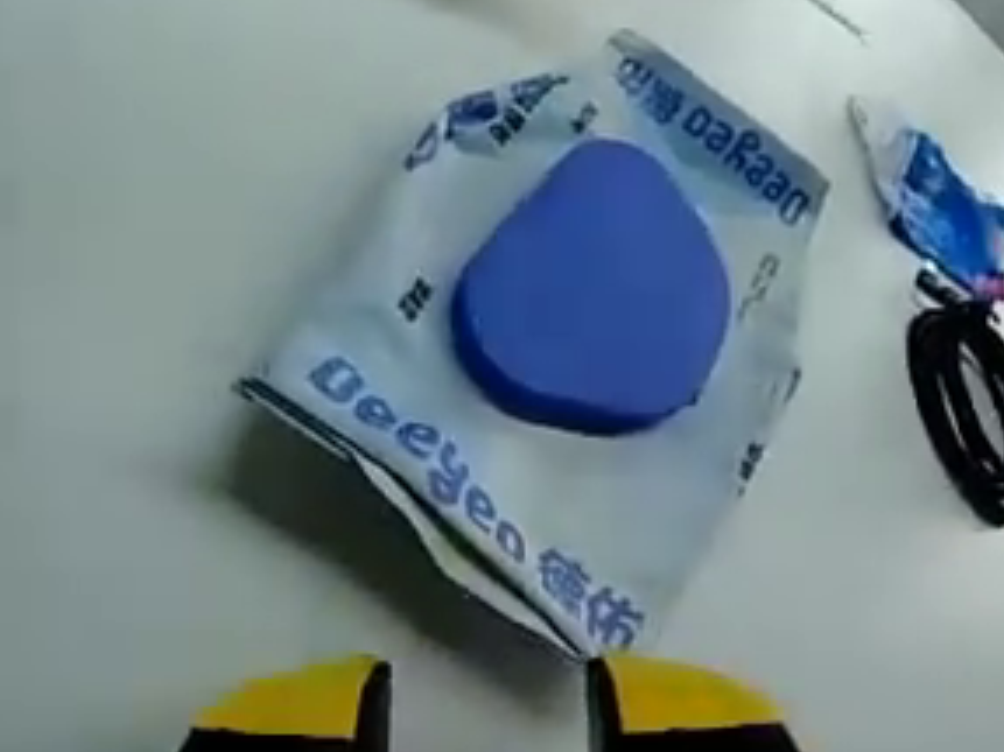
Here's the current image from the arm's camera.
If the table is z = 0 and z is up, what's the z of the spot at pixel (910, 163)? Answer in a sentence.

It's 21 millimeters up.

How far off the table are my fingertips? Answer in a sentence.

I'd estimate 26 millimeters.

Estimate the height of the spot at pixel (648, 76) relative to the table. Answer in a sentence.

It's 17 millimeters up.

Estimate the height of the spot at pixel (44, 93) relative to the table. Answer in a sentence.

Its height is 0 millimeters.

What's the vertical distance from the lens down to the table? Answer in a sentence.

The camera is at 146 millimeters.

